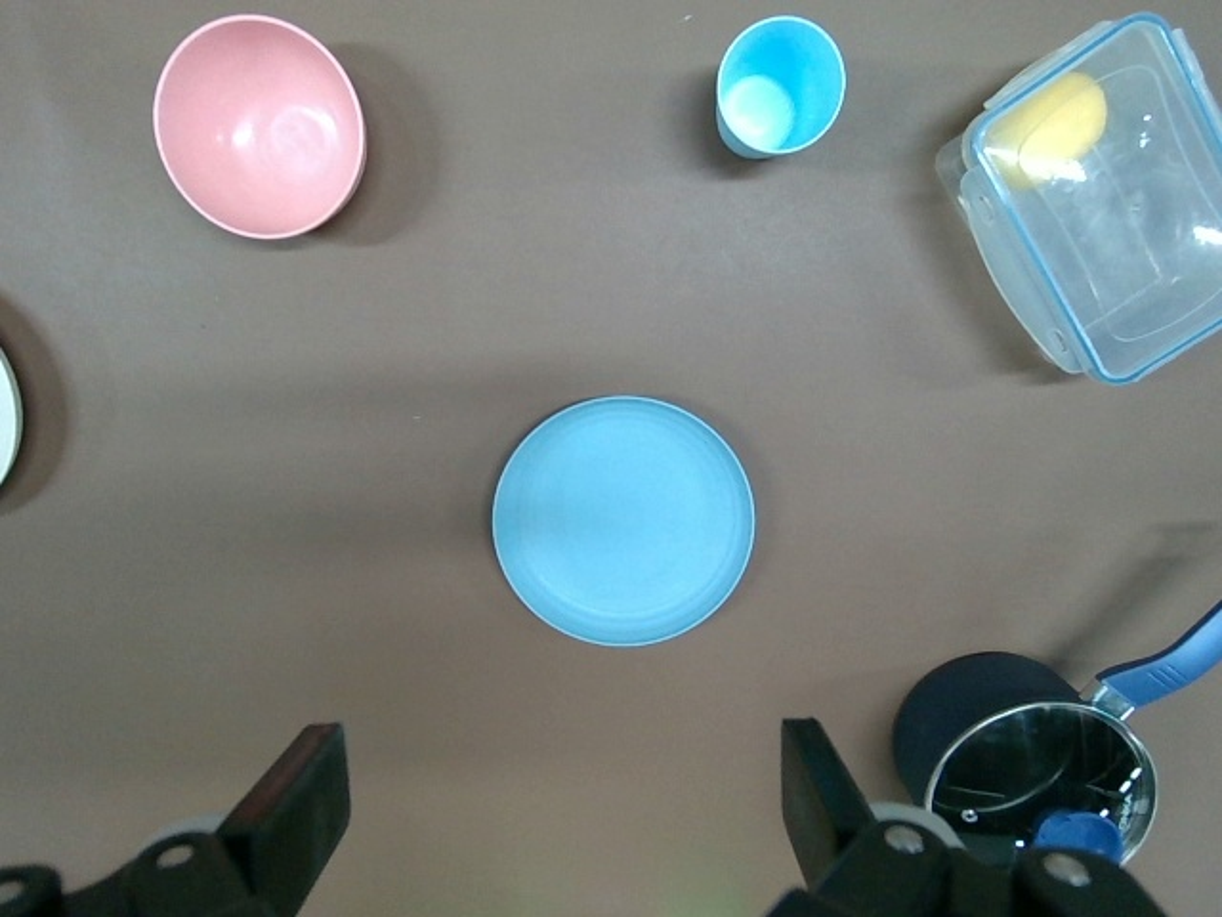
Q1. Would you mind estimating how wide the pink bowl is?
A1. The width of the pink bowl is 13.4 cm.

